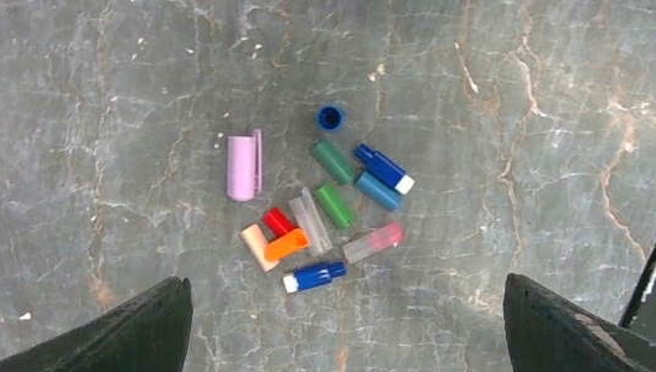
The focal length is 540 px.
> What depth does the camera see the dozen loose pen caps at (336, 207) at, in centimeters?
It's about 34.0 centimeters away.
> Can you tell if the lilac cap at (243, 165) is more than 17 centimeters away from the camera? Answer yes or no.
Yes.
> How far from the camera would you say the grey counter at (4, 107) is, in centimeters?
Close to 35.9 centimeters.
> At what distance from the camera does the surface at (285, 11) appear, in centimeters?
Maybe 34.3 centimeters.
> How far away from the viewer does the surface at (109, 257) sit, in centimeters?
It's about 36.2 centimeters away.
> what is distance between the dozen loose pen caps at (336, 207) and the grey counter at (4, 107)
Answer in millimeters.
226 millimeters or so.
